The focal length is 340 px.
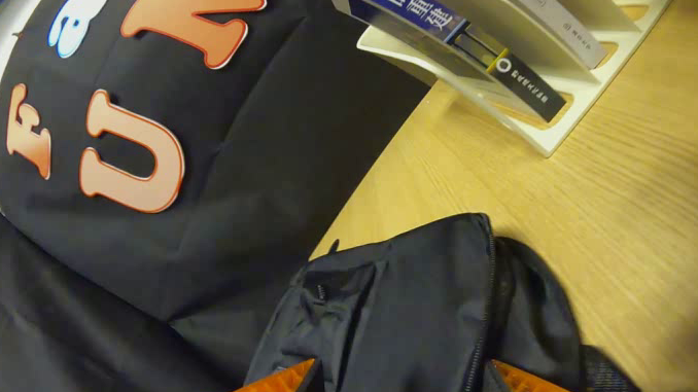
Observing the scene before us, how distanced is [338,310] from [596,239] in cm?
25.8

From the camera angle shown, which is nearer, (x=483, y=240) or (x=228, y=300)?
(x=483, y=240)

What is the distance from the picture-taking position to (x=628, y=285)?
12.5 centimetres

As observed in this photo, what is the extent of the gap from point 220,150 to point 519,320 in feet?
2.227

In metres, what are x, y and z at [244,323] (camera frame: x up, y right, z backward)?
(-0.441, -0.343, -0.930)

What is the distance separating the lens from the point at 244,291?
892 mm

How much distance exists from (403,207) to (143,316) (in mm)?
930

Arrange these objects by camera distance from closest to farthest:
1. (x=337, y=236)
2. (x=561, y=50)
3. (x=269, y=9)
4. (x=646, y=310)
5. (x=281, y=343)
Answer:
(x=646, y=310), (x=561, y=50), (x=281, y=343), (x=269, y=9), (x=337, y=236)

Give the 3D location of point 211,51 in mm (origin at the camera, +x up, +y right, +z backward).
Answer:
(330, -279, -559)

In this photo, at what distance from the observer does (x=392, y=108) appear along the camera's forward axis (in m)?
0.678

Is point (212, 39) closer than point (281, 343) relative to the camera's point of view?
No

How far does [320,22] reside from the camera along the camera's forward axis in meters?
0.558

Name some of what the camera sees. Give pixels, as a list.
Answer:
- schoolbag (408,364)

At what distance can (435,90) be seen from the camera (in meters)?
0.622

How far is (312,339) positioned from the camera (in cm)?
32.8

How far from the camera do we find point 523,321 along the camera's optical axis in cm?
14.2

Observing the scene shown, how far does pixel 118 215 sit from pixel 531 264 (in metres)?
0.925

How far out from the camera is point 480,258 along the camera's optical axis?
19.7cm
